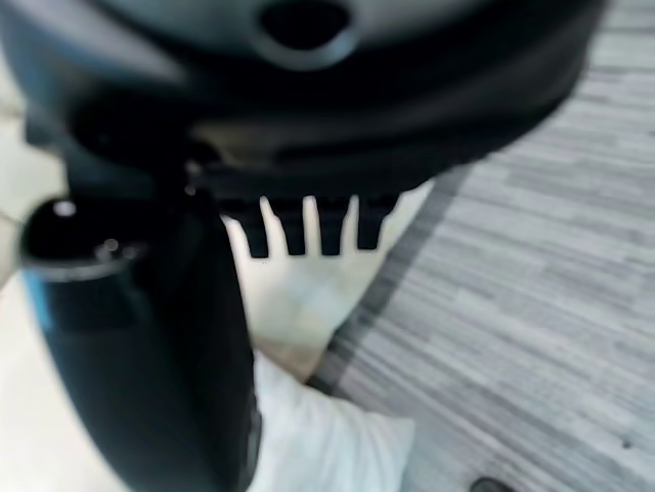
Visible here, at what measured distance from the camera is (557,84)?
6.1 cm

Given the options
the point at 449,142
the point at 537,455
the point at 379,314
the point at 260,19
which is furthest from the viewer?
the point at 379,314

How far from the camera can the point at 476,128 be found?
0.063 m

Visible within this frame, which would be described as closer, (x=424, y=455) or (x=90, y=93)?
(x=90, y=93)

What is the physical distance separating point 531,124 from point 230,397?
11.1 centimetres

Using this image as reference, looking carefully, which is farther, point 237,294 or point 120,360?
point 237,294

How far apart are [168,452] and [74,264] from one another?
6.0 cm

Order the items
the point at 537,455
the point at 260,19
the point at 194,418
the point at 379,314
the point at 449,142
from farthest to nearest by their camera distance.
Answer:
the point at 379,314 > the point at 537,455 > the point at 194,418 > the point at 449,142 > the point at 260,19

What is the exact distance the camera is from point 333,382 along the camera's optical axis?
0.634 meters

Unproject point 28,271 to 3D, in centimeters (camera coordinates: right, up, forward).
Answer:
(-5.9, -0.3, 6.1)

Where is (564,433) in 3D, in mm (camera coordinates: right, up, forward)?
(345, -255, 447)

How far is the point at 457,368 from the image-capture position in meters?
0.539

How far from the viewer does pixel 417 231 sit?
26.36 inches

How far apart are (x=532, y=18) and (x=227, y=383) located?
11.2 cm

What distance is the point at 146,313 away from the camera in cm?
7.0

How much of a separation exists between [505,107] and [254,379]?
0.367 feet

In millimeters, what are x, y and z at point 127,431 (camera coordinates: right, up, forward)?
(-53, -46, 82)

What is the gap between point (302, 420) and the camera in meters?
0.380

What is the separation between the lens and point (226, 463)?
0.324ft

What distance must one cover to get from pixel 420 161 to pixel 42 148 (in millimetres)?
80

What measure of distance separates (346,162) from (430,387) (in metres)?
0.570

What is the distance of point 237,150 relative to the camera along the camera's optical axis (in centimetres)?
6.4

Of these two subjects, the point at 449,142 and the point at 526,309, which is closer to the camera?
the point at 449,142
